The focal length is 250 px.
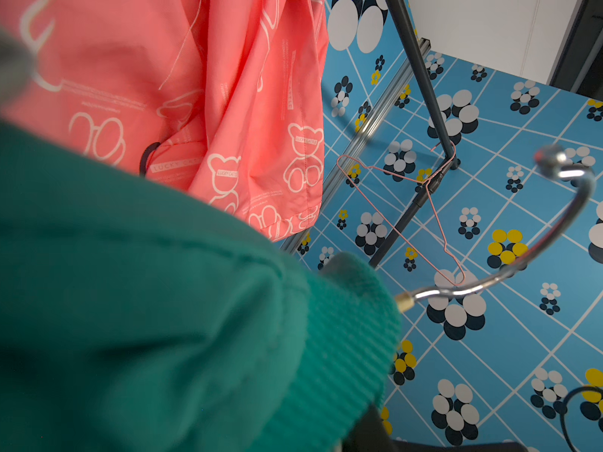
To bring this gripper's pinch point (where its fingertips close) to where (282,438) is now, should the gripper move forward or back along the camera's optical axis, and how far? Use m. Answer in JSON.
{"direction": "back", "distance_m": 0.037}

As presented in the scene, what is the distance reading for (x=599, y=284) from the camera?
43.6 centimetres

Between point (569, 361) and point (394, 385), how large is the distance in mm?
362

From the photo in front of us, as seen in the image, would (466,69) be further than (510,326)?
Yes

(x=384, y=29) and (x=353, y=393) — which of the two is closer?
(x=353, y=393)

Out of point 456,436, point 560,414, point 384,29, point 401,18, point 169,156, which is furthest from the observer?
point 384,29

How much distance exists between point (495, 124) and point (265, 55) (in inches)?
26.25

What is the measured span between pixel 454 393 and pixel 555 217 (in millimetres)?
425

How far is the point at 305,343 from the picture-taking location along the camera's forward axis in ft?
0.245

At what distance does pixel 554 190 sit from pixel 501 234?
135mm

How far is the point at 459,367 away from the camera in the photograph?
557mm

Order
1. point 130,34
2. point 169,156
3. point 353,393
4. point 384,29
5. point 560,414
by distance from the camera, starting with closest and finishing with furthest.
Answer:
point 353,393 → point 130,34 → point 169,156 → point 560,414 → point 384,29

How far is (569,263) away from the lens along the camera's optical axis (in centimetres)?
46.5

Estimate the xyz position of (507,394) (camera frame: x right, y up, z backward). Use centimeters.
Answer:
(42.8, -32.8, -50.0)

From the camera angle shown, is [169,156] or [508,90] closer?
[169,156]

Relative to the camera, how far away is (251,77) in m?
0.169

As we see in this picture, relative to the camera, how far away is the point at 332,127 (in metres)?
0.704

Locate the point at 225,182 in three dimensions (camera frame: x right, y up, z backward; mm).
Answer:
(-56, 31, -196)

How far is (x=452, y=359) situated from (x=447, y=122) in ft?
1.865

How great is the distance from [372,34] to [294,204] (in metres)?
0.573

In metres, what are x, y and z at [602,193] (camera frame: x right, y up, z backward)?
(0.605, 0.060, -0.444)

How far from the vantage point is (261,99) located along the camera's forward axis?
20.8 cm

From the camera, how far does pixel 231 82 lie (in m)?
0.170

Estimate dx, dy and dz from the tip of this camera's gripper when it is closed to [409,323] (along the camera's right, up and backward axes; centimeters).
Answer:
(27.0, -18.7, -53.8)

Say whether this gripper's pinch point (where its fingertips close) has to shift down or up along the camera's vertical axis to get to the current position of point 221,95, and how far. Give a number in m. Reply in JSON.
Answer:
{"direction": "up", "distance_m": 0.128}

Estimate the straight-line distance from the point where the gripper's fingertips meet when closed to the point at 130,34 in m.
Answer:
0.176

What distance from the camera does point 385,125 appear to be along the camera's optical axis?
0.766 metres
